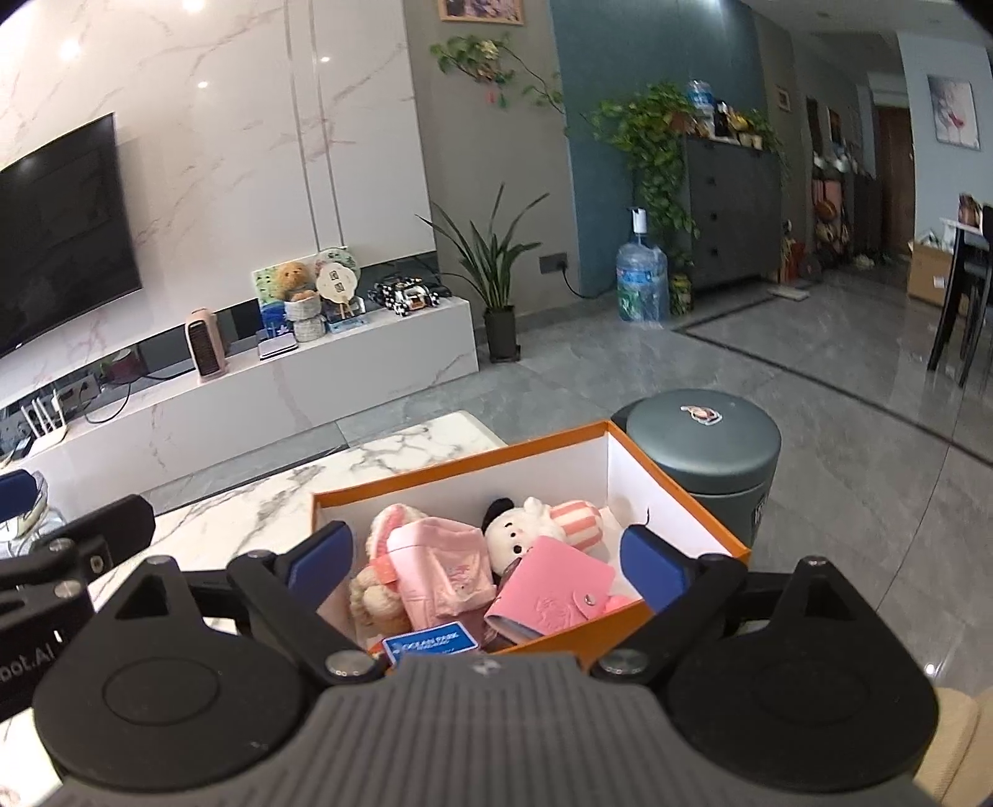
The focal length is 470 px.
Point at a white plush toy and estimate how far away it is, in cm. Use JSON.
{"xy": [512, 527], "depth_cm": 39.3}
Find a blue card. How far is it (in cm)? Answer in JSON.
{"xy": [442, 640], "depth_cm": 28.2}
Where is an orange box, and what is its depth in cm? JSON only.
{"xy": [594, 460], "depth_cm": 45.7}
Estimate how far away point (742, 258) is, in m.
2.415
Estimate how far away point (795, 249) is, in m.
2.706
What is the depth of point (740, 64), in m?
2.273
